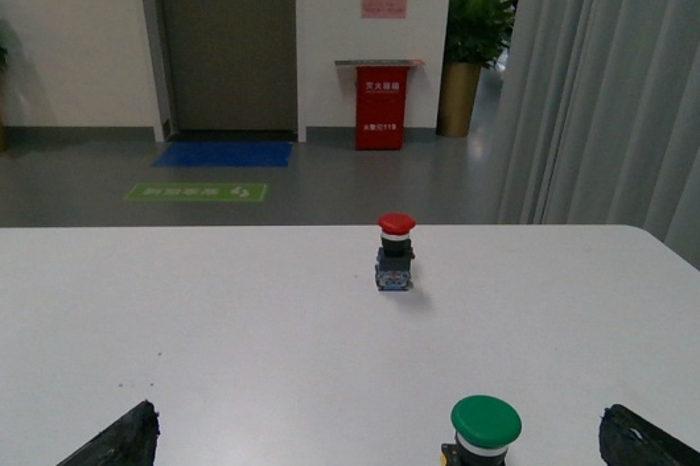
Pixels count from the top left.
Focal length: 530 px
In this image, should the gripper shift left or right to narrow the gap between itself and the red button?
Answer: Right
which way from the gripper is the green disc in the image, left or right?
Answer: Right
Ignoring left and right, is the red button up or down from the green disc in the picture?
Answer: Up
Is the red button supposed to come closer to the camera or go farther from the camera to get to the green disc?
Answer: Closer
